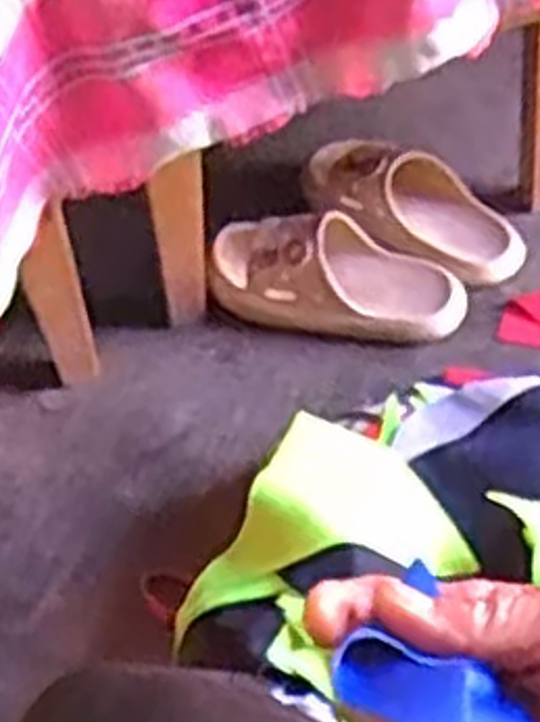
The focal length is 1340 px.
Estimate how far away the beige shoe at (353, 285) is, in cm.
114.5
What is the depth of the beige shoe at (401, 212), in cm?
120.3
